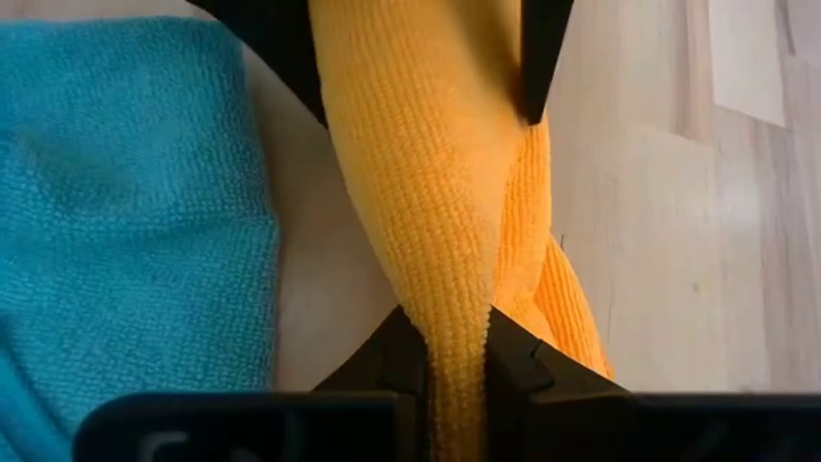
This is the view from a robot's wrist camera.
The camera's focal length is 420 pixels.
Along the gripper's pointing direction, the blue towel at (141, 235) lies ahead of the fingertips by 0.5 inches.
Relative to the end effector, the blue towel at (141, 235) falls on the left.
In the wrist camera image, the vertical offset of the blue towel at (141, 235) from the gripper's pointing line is 0.6 inches up.
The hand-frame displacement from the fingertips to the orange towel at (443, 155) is 0.1 inches left, 1.6 inches up and 0.2 inches back.
